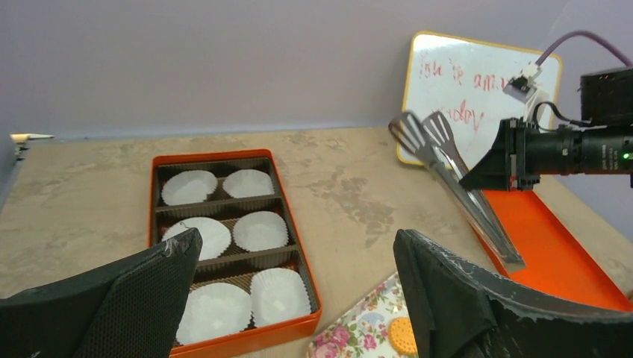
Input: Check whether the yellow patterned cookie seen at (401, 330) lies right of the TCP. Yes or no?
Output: Yes
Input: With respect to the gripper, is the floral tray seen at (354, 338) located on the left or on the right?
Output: Right
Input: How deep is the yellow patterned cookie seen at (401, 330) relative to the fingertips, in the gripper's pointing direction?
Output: Approx. 6.0 centimetres
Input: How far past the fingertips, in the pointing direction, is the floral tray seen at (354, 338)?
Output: Approx. 4.9 centimetres
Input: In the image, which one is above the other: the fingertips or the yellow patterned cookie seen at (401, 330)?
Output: The fingertips
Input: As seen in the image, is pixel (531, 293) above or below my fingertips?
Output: Below
